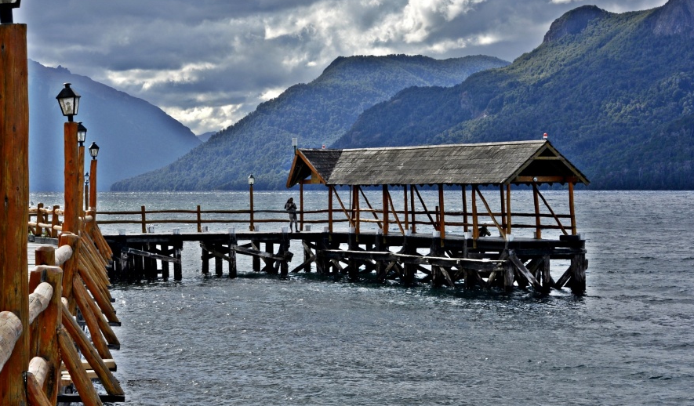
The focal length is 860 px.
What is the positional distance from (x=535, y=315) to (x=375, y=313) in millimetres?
4887

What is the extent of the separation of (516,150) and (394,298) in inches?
274

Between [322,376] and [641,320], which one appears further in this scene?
[641,320]

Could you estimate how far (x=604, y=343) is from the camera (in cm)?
2217

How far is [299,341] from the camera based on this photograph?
73.0 ft

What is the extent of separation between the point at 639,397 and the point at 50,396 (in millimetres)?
11784

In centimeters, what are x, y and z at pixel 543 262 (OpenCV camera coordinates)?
(690, 210, 3035)

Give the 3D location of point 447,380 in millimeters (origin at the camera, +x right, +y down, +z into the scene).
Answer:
(2055, 3636, 17726)

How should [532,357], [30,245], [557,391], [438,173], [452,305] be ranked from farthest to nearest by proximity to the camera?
[438,173]
[452,305]
[30,245]
[532,357]
[557,391]

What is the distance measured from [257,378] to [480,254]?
15.6m

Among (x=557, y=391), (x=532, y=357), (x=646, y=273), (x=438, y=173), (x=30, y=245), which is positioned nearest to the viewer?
(x=557, y=391)

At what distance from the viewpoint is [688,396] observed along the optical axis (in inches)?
662

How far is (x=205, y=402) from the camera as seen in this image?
1591cm

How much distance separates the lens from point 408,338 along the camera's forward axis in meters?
22.5

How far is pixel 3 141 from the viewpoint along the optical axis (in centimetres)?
587

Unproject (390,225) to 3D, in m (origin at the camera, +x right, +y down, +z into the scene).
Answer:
(3.84, 1.95, 75.54)

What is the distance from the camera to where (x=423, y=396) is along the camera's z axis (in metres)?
16.4

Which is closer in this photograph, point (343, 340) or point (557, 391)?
point (557, 391)

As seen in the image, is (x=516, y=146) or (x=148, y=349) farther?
(x=516, y=146)

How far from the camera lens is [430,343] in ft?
71.7

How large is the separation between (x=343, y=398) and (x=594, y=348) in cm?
813

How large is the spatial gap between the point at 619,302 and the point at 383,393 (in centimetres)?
1631

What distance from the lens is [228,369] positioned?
1875cm
